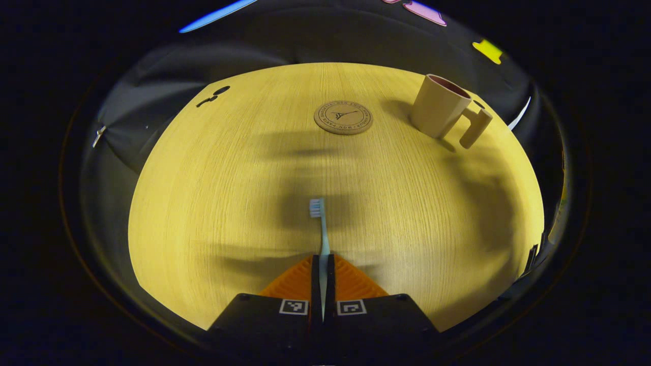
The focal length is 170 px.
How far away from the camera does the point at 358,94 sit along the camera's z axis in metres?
0.28

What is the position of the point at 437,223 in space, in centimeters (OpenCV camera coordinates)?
(13.4, 5.0, 15.6)

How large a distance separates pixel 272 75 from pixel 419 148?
440mm

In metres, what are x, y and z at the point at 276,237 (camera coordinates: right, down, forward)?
(-0.050, 0.059, 0.157)

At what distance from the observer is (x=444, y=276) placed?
0.13 meters

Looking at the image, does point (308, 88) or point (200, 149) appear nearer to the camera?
point (200, 149)

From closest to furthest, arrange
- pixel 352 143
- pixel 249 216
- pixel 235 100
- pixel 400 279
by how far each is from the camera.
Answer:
pixel 400 279 < pixel 249 216 < pixel 352 143 < pixel 235 100

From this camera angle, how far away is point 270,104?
269 millimetres

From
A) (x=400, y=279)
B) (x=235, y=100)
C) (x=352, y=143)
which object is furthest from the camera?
(x=235, y=100)

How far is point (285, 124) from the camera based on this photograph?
23.8 centimetres

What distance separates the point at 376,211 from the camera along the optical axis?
0.17 m

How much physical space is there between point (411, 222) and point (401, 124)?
18.1cm

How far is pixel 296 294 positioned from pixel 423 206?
0.17m

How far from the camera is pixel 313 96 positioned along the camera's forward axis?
10.95 inches

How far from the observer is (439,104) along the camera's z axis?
14.9cm

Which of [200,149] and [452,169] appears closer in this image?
[452,169]

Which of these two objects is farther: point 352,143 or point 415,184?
point 352,143

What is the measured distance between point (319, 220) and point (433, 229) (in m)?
0.13

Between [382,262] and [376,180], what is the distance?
0.342 ft

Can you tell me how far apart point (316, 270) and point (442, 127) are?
26.3 cm

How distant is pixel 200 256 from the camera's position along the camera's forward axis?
0.14 meters

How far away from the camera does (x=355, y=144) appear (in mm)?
213

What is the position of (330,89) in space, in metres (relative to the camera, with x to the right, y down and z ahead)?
(0.012, -0.240, 0.293)
